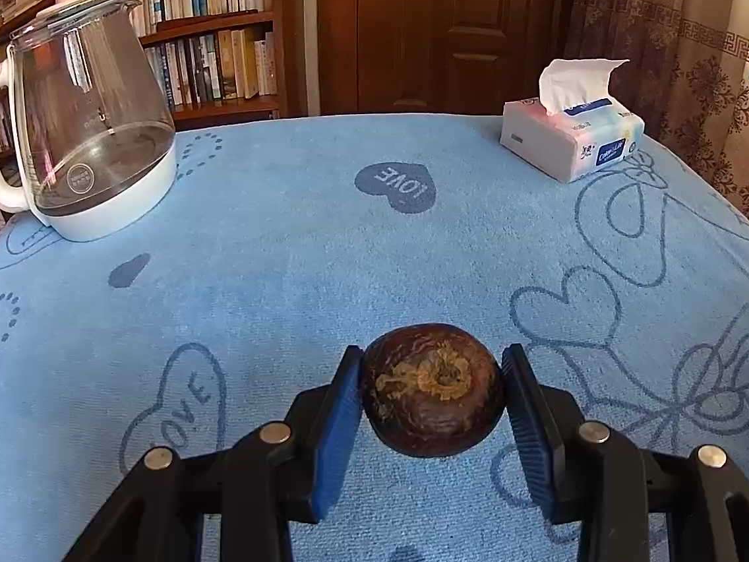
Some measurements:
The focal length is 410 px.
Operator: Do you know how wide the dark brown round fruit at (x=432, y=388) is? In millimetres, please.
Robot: ~39 mm.
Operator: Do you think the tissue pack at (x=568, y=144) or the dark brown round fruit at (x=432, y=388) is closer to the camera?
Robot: The dark brown round fruit.
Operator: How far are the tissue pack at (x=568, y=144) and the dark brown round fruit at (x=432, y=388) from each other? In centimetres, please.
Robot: ~28.0 cm.
